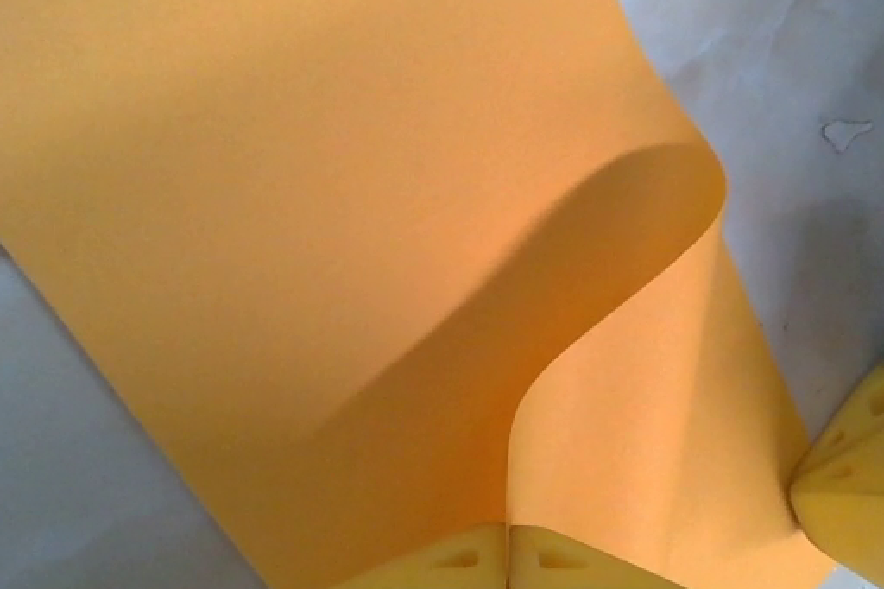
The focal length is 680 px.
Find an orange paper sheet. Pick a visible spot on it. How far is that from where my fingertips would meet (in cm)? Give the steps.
Where the fingertips would meet: at (509, 561), depth ≈ 9.4 cm
Orange paper sheet: at (344, 168), depth ≈ 9.6 cm
Forward = object depth - fingertip depth = 9.6 - 9.4 = 0.2 cm
Right of the fingertips ≈ -2.3 cm
Down from the fingertips ≈ -5.5 cm
Distance = √(forward² + right² + down²) = √(0.2² + (-2.3)² + (-5.5)²) = 6.0 cm
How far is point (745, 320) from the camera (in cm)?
13.3
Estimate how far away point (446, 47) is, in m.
0.103
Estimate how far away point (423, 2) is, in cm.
10.1
